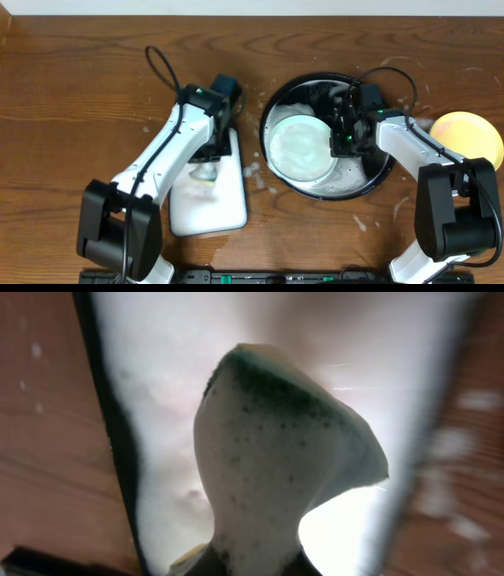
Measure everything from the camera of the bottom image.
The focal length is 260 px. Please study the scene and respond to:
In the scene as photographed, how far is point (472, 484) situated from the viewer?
175 mm

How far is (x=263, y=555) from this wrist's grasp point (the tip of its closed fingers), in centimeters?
2.4

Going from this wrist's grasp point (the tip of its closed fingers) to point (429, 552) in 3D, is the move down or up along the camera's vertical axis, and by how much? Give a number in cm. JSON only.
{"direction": "down", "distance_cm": 6.3}

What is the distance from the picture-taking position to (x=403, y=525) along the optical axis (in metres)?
0.20

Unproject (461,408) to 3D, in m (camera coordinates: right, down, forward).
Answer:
(0.128, -0.016, 0.156)

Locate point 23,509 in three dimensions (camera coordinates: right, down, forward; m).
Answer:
(-0.257, 0.083, 0.281)

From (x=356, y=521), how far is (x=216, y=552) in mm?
175

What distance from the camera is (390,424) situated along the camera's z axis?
0.550 ft

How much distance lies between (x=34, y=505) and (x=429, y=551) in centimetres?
38.8

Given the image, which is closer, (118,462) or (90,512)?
(118,462)

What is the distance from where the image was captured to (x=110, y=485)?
0.24 metres

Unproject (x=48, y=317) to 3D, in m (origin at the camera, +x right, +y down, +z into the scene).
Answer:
(-0.147, -0.084, 0.180)

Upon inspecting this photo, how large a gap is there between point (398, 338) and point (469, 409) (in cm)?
6.5

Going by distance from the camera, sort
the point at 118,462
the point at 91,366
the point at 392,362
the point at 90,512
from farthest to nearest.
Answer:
the point at 90,512
the point at 118,462
the point at 91,366
the point at 392,362

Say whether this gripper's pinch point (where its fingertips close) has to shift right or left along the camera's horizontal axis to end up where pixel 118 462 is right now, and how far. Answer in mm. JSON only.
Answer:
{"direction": "left", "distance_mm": 120}

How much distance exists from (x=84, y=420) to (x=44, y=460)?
74mm

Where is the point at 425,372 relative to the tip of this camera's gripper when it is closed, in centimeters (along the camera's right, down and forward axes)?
(10.2, -7.0, 5.5)

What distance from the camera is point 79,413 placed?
211mm

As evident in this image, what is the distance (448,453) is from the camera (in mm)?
169

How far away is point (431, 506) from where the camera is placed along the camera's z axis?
189 mm

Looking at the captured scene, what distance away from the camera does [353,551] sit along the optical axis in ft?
0.72

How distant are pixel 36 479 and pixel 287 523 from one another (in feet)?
0.96

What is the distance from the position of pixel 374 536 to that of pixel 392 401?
4.57 inches

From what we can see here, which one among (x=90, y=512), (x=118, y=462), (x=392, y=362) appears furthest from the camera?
(x=90, y=512)

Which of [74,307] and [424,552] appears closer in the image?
[74,307]

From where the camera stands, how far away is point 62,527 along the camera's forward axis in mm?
283
